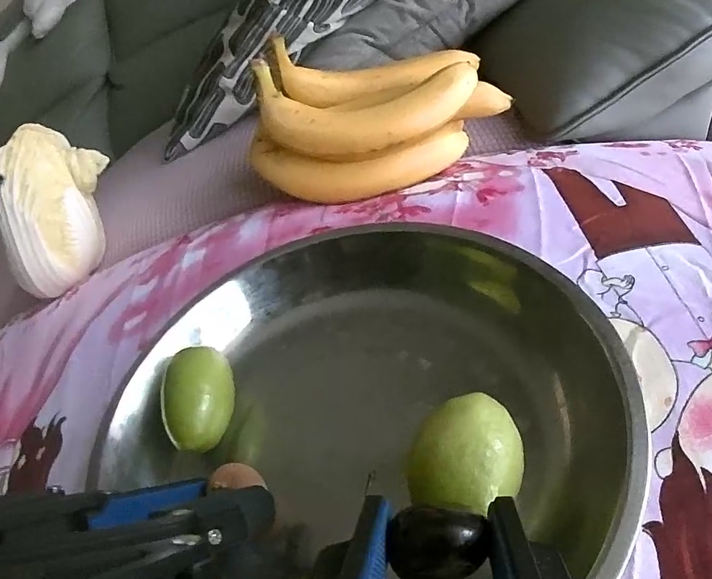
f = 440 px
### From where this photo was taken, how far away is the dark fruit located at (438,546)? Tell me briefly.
Roughly 0.095 meters from the viewpoint.

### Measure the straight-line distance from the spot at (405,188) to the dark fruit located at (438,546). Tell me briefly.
Roughly 0.287 meters in a straight line.

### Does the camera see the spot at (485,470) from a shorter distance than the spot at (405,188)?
yes

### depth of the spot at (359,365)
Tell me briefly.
0.214 meters from the camera.

